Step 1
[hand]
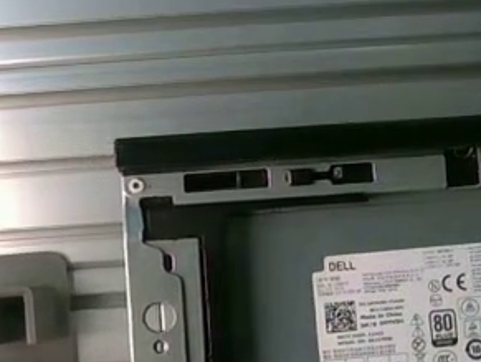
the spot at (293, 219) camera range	21.8 centimeters
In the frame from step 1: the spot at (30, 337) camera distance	31.8 centimeters
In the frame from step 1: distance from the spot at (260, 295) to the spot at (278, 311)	0.8 centimeters
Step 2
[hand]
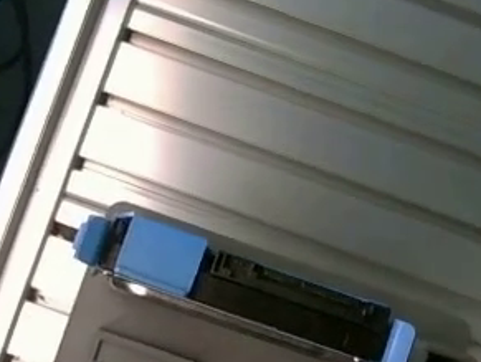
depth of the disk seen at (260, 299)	21.6 centimeters
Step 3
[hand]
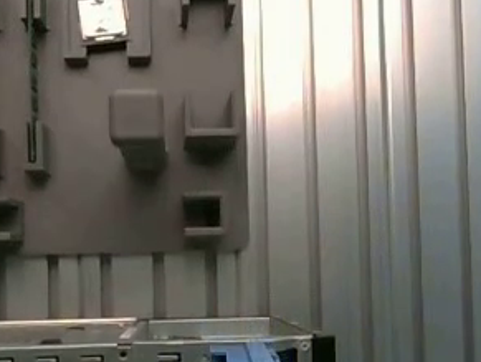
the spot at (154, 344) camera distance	31.4 centimeters
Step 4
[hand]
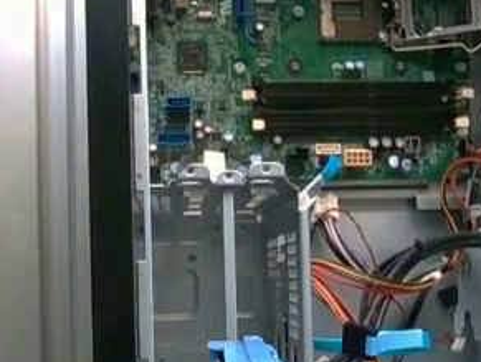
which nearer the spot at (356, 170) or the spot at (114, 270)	the spot at (114, 270)
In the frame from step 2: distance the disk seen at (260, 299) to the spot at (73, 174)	19.2 centimeters
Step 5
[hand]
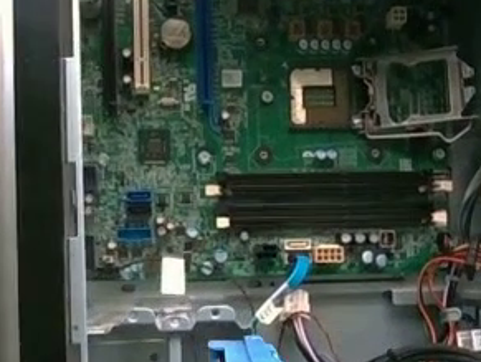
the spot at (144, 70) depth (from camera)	42.3 centimeters
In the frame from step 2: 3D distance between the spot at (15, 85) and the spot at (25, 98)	3.1 centimeters
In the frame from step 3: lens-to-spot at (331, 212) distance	51.1 centimeters
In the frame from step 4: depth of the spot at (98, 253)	28.5 centimeters
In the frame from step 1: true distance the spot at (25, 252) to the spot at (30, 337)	6.2 centimeters
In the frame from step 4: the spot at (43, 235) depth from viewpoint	45.6 centimeters
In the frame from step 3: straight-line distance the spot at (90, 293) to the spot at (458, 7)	36.7 centimeters
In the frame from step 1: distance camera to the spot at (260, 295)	21.4 centimeters
